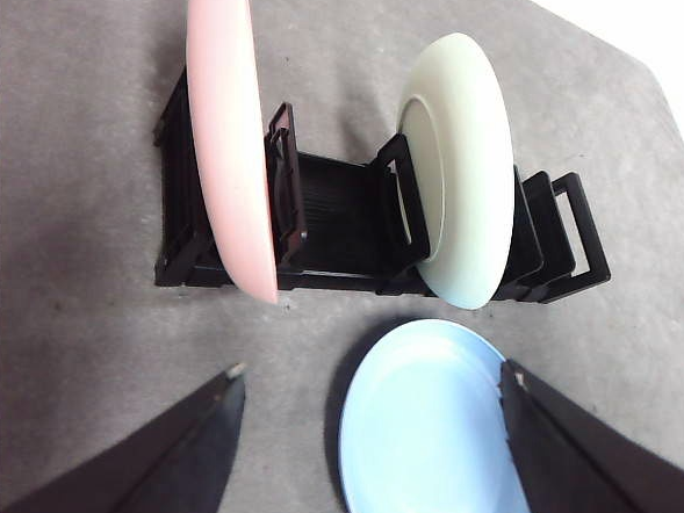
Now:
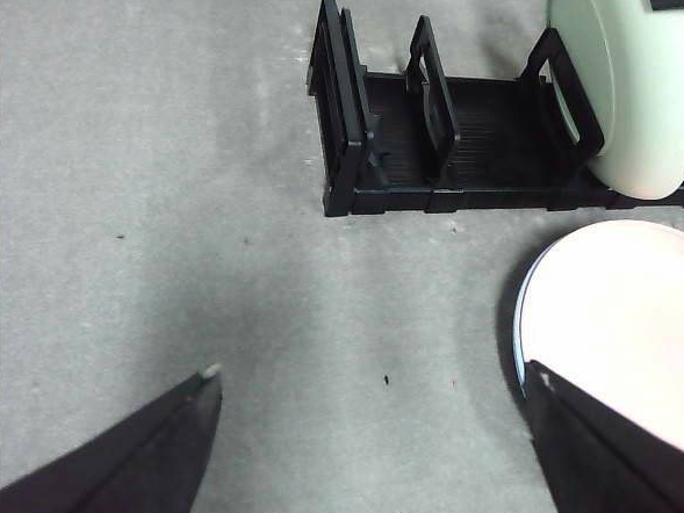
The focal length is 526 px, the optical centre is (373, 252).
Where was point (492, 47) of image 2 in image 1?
[348, 124]
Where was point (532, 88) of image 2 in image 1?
[377, 180]
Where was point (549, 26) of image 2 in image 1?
[400, 132]
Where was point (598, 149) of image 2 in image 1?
[425, 258]
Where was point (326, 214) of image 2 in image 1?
[157, 282]
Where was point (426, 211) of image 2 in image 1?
hidden
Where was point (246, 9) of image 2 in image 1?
[96, 34]
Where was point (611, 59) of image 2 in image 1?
[444, 192]
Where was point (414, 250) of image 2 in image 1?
[245, 326]
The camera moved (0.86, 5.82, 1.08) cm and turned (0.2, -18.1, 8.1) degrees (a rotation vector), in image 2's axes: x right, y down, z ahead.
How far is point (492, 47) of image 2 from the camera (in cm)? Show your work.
In image 1: (348, 124)
Lens distortion: small
With the camera's turn undone = (348, 124) rotated by (-0.2, 18.1, -8.1) degrees = (498, 115)
Shift in y = 115 - 47 = 68 px
Pixels from centre = 115 - 252 = -137 px
Depth = (focal length * move down - pixels from centre * move ahead) / shift = (526 * 5.82 - (-137) * 1.08) / 68 = (3061.32 - (-147.96)) / 68 = 3209.28 / 68 = 47.2 cm
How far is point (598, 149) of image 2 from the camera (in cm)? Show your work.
In image 1: (425, 258)
Lens distortion: small
With the camera's turn undone = (425, 258) rotated by (-0.2, 18.1, -8.1) degrees = (604, 240)
Shift in y = 240 - 149 = 91 px
Pixels from centre = 240 - 252 = -12 px
Depth = (focal length * move down - pixels from centre * move ahead) / shift = (526 * 5.82 - (-12) * 1.08) / 91 = (3061.32 - (-12.96)) / 91 = 3074.28 / 91 = 33.8 cm
